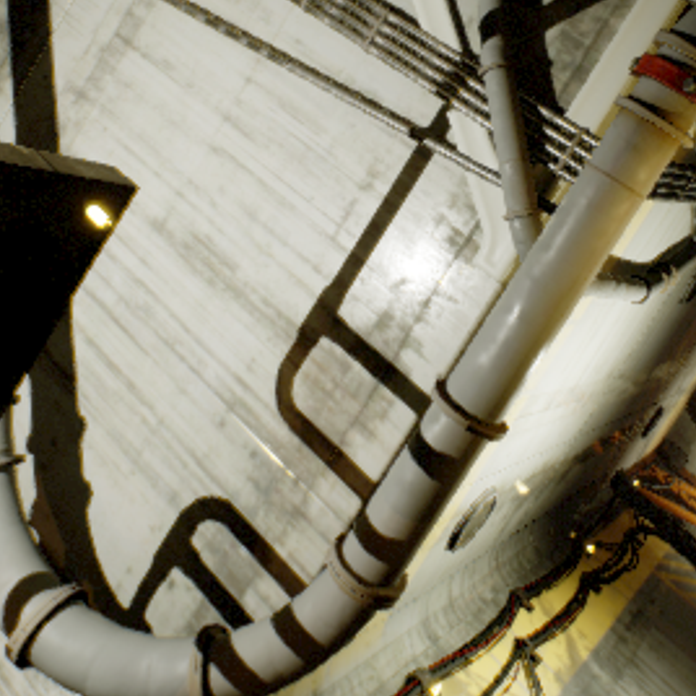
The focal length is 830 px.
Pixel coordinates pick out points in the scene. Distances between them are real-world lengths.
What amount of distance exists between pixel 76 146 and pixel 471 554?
6972 mm

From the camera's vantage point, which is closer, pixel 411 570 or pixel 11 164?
pixel 11 164

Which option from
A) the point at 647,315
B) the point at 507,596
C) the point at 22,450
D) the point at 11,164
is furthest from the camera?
the point at 507,596

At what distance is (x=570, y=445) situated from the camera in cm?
1252

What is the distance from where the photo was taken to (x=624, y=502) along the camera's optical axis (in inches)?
712

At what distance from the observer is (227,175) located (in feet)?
26.4

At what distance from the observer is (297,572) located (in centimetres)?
767

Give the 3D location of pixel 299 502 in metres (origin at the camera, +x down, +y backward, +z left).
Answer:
(1.21, -7.65, 0.33)

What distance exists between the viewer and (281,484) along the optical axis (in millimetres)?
7745

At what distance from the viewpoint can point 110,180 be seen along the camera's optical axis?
4.35m

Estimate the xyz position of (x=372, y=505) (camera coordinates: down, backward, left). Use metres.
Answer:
(1.10, -6.67, -0.24)

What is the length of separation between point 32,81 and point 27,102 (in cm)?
24

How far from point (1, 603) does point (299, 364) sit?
9.33 ft

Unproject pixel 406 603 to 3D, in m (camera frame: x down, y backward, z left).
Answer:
(2.75, -10.28, -0.76)

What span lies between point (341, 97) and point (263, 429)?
9.81ft

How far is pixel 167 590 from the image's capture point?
8.40m

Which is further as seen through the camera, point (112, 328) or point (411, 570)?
point (411, 570)

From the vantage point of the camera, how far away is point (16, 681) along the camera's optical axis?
8.70 metres

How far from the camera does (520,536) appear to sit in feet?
44.4

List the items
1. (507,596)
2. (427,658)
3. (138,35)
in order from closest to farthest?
(138,35)
(427,658)
(507,596)

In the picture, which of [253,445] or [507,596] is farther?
[507,596]

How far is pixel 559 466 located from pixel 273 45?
26.0ft

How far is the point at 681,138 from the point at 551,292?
142 centimetres
